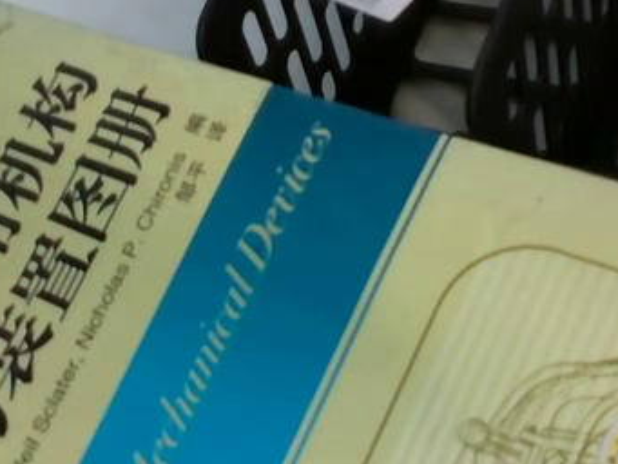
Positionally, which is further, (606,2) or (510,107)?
(606,2)

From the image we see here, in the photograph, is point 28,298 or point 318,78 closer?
point 28,298

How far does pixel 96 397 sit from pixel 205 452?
2.9cm

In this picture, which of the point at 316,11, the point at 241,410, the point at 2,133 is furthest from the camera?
the point at 316,11

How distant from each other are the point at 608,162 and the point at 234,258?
0.523 ft

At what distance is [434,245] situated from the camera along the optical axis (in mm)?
210

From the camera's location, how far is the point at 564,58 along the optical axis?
0.303 meters

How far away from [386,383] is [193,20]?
25.1 cm

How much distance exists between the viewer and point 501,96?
10.51 inches

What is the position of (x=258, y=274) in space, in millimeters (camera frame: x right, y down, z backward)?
(-10, 9, -223)

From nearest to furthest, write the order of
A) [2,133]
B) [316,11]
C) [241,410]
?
[241,410] < [2,133] < [316,11]

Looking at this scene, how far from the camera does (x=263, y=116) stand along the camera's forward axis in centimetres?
23.8

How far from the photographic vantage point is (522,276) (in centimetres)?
20.0

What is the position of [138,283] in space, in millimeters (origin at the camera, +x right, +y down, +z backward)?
(-36, 11, -234)

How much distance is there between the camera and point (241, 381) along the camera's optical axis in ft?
0.706

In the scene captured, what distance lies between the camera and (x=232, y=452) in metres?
0.210

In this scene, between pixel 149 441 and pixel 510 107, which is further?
pixel 510 107

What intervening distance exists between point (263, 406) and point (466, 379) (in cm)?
4.0

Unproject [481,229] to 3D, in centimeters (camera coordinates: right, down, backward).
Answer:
(3.3, -0.1, -20.7)

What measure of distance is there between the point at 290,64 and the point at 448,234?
118 millimetres

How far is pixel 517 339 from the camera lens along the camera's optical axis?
0.196 meters

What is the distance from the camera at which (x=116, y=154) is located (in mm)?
249
